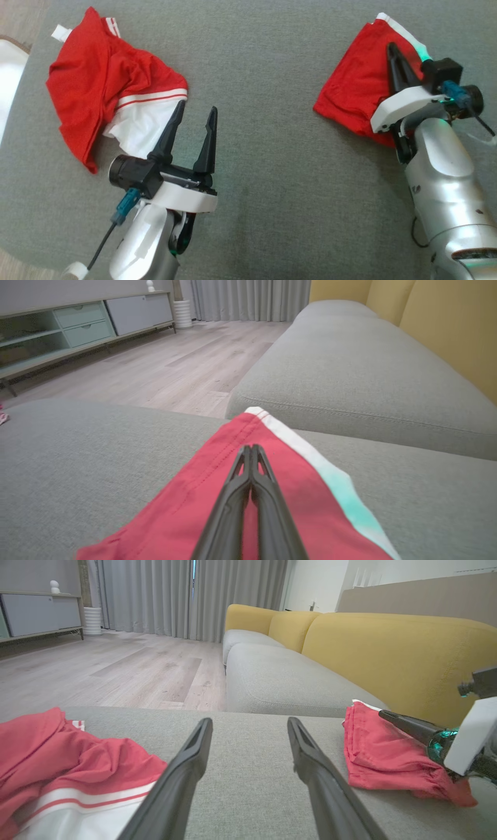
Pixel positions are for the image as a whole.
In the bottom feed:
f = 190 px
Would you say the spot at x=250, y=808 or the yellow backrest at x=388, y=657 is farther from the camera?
the yellow backrest at x=388, y=657

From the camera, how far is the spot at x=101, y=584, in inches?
110.1 inches

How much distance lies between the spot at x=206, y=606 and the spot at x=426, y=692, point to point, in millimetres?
3324 millimetres

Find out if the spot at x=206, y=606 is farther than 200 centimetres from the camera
yes

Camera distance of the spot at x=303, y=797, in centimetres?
21.0 centimetres

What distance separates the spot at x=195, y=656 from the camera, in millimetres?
2286 millimetres

